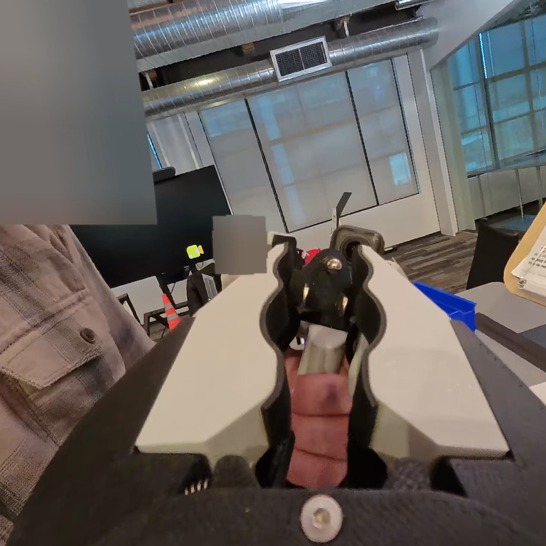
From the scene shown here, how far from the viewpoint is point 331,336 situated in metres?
0.217

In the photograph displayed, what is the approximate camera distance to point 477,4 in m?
3.452

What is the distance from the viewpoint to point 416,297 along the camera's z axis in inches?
3.78

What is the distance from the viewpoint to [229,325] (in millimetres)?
93

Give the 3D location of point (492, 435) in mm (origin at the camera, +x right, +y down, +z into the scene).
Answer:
(42, 31, 59)

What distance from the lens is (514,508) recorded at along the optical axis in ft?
0.158

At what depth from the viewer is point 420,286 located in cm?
73.0

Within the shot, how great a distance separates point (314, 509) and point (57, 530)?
38 mm

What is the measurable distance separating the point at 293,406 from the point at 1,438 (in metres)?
0.163

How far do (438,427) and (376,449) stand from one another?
0.053 ft

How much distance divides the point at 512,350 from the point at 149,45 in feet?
11.447

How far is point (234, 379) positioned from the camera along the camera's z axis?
77 mm

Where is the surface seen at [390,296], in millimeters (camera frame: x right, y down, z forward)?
(36, 8, 98)

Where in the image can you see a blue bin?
(448, 303)

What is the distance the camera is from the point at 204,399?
0.073 m
